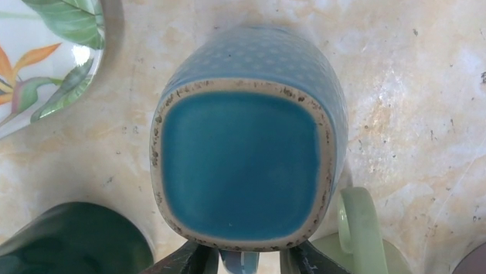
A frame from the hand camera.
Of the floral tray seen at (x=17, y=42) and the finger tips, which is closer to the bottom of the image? The finger tips.
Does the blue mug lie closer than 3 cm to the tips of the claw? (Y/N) N.
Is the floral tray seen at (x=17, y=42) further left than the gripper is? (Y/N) Y.
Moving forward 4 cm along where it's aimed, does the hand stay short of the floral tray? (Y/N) Y.
